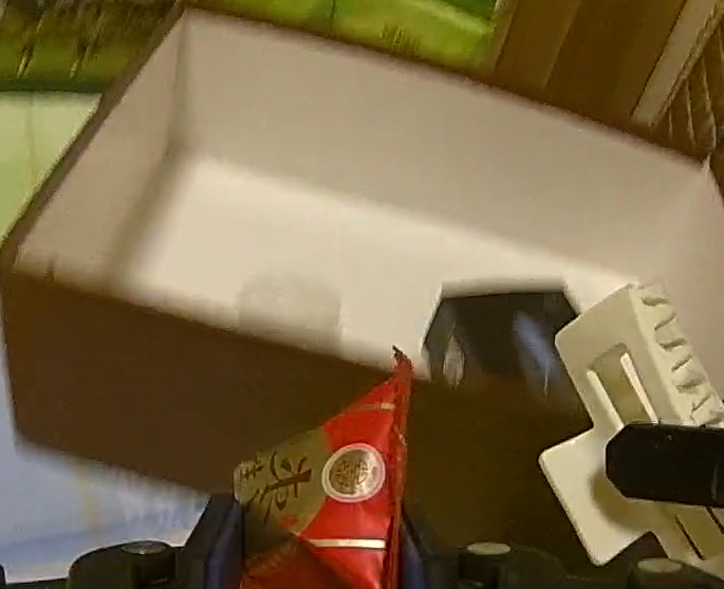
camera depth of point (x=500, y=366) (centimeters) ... 38
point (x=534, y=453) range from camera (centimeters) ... 28
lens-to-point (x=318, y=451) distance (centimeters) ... 15
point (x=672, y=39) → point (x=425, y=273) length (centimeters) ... 71
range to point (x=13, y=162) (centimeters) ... 47
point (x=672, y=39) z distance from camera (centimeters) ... 98
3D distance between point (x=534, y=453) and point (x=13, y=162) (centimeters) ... 37
